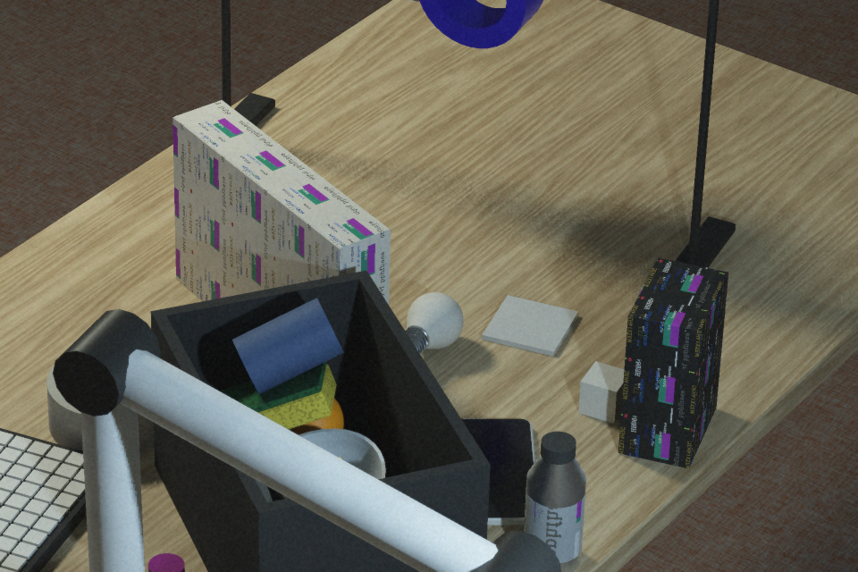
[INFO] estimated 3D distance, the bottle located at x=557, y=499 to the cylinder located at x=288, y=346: 27 cm
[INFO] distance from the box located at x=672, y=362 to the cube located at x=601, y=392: 12 cm
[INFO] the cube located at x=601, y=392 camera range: 308 cm
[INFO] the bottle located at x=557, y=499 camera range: 285 cm
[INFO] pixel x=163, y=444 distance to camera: 297 cm
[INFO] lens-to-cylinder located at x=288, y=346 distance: 288 cm
